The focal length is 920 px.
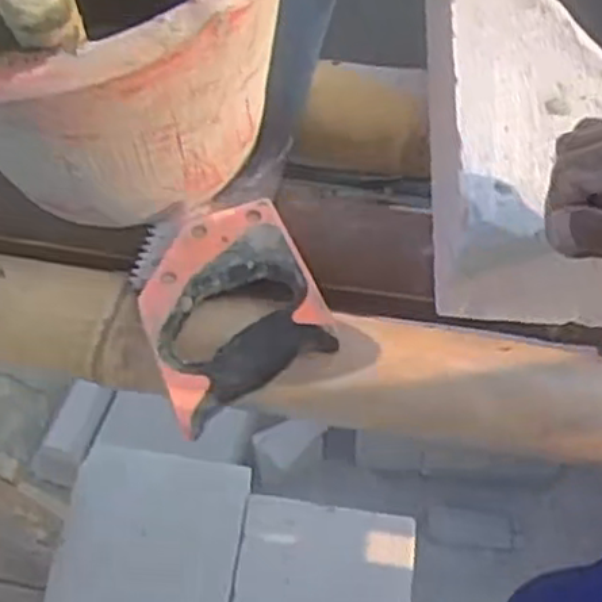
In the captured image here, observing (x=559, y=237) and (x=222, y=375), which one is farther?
(x=222, y=375)

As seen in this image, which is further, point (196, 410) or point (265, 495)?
point (265, 495)

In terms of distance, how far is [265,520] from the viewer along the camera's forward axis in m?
1.085

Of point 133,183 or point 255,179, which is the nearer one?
point 133,183

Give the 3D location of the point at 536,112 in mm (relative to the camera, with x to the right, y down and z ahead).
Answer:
(150, -120, 580)

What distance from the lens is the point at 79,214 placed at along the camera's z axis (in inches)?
24.61

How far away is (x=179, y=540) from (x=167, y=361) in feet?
1.810

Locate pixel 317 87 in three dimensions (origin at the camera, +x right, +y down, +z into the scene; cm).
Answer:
(1.3, -16.8, 71.4)

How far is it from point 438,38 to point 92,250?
296 millimetres

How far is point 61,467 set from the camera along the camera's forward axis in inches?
107.22

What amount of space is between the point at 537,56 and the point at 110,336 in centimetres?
33.4

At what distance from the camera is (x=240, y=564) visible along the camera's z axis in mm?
1066

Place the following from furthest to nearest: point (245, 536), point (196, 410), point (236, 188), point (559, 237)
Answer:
1. point (245, 536)
2. point (236, 188)
3. point (196, 410)
4. point (559, 237)

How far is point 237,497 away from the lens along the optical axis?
1087 millimetres

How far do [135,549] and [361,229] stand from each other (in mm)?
556

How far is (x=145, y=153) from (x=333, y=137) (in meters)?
0.206

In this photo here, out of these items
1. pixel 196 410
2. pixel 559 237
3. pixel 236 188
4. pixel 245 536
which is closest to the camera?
pixel 559 237

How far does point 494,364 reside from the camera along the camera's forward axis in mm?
595

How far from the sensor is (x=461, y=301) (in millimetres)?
591

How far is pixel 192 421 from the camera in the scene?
53.8 cm

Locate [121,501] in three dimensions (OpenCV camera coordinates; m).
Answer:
(-0.202, 0.223, 1.054)

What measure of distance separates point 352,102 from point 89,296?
261 mm

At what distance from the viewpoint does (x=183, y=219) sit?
62.9 centimetres
